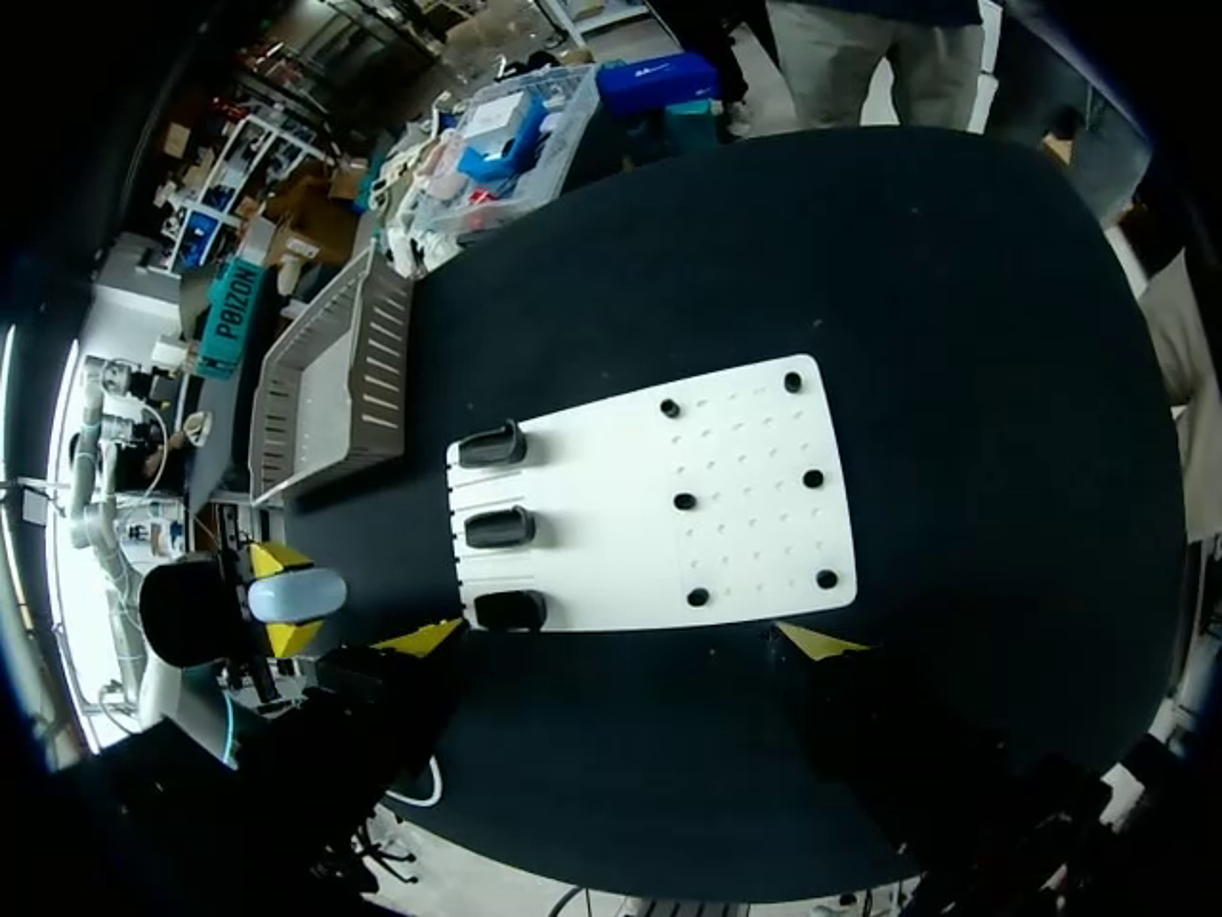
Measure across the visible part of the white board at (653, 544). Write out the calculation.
Physical size ~ 15.8 cm
Edges: (629, 395), (667, 627)
Size in pixels = sqrt((667 - 629)**2 + (627 - 395)**2) = 235 px
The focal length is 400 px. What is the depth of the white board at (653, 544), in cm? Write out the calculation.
Depth = focal length * physical size / size in pixels = 400 * 15.8 / 235 = 26.9 cm
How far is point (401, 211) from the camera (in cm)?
73.3
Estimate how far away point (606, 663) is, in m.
0.271
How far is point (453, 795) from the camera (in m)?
0.324
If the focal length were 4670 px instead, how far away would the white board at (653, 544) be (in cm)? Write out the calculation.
Depth = focal length * physical size / size in pixels = 4670 * 15.8 / 235 = 314.0 cm
